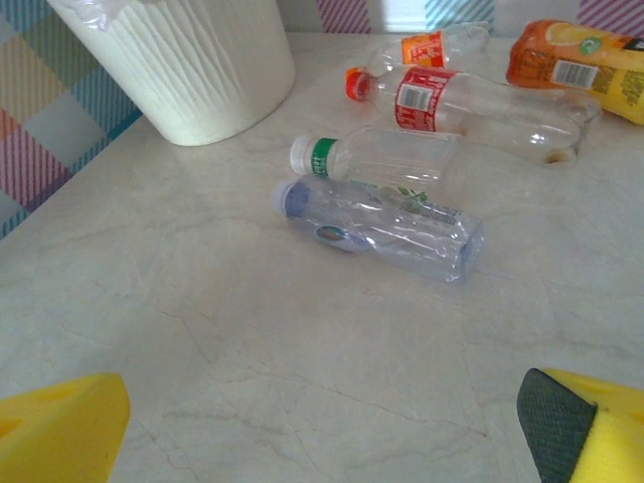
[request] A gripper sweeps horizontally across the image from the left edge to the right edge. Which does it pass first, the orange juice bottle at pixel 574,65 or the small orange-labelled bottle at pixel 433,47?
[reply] the small orange-labelled bottle
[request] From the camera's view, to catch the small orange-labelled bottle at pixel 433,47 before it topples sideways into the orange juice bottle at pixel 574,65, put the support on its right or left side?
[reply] right
